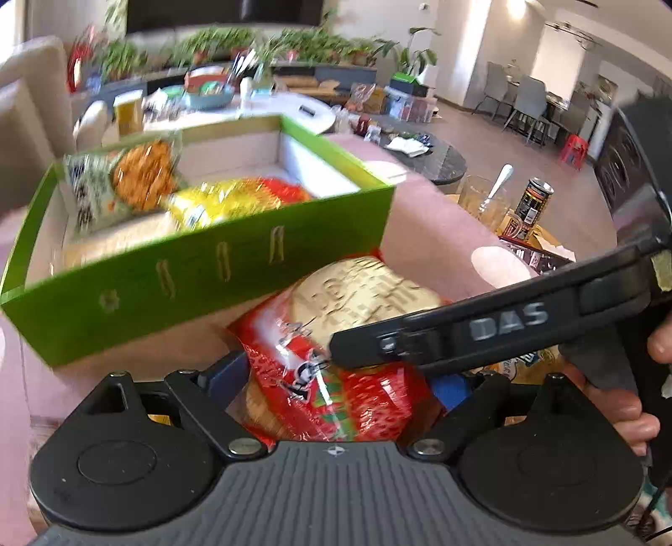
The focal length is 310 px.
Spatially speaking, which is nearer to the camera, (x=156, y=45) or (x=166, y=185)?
(x=166, y=185)

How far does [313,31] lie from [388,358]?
112.89 inches

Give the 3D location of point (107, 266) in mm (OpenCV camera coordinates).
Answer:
(-121, -8, 136)

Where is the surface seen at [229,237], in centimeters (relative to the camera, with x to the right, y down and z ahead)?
(-6.1, -2.5, 17.3)

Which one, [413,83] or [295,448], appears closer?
[295,448]

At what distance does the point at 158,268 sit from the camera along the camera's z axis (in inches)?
6.16

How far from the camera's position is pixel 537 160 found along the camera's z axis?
9.461 ft

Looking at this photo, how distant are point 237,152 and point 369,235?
0.672 feet

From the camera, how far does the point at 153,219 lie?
0.221m

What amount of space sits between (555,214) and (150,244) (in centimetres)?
260.7

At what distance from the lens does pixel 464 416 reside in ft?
0.232

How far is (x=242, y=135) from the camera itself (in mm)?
325

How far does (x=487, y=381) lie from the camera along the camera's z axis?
0.091 meters

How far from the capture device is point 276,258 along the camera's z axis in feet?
0.671

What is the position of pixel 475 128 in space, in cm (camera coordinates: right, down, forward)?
(164.1, -179.0, 310.5)

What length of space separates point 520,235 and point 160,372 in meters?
0.568

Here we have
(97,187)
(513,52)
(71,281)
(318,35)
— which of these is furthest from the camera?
(513,52)

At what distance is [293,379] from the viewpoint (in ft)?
0.442

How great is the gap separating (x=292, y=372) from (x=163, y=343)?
0.102 m

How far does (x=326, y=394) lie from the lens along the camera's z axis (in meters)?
0.129

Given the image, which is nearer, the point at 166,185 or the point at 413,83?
the point at 166,185

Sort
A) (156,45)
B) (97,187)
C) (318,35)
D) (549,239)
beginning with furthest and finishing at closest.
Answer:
(318,35) → (156,45) → (549,239) → (97,187)

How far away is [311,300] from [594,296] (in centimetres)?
12.2
